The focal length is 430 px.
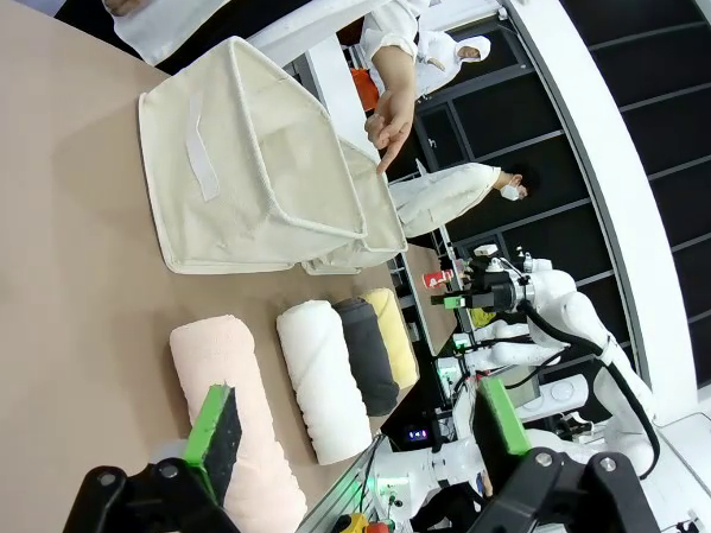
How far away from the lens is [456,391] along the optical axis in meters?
2.102

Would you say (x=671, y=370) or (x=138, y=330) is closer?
(x=138, y=330)

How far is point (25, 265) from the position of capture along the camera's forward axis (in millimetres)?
248

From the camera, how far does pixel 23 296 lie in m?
0.240

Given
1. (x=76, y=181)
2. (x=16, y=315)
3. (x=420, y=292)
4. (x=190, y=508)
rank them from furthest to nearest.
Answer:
(x=420, y=292) > (x=76, y=181) > (x=16, y=315) > (x=190, y=508)

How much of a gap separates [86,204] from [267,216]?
0.165 meters

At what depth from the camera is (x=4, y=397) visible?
20.1 cm

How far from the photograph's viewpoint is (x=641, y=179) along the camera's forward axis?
11.147 feet

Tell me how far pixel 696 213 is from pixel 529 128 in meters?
1.899

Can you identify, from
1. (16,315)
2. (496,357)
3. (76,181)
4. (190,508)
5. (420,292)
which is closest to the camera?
(190,508)

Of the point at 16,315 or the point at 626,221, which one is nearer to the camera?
the point at 16,315

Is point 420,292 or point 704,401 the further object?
point 704,401

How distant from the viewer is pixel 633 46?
128.22 inches

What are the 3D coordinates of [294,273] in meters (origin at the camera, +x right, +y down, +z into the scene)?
(-0.094, 0.011, 0.665)

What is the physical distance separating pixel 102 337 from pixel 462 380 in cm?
197.1

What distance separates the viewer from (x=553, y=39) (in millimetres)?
3518

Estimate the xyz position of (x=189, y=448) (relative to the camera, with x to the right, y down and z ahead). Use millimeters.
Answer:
(-45, 49, 104)

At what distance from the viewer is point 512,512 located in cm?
7.9

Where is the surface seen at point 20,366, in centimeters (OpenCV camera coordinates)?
(-22.5, 6.6, 22.1)

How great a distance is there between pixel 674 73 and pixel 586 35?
1.007 meters

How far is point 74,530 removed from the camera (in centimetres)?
6.8

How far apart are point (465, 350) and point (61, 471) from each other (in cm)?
218.4

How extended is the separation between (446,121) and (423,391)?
9.481 ft
